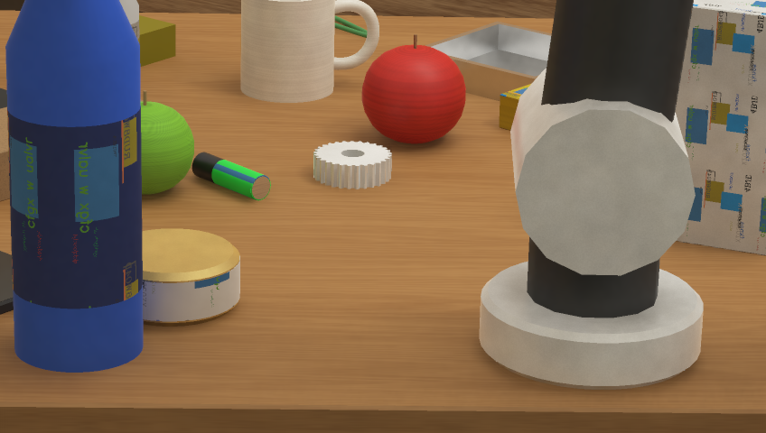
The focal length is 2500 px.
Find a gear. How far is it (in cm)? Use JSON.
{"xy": [352, 164], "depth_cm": 175.7}
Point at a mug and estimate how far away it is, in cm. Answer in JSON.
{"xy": [296, 47], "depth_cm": 193.1}
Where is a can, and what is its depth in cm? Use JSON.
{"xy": [188, 277], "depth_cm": 150.6}
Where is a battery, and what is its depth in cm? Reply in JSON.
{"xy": [231, 176], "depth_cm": 173.9}
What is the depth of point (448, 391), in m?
1.437
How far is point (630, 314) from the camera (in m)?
1.459
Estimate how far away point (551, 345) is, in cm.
143.6
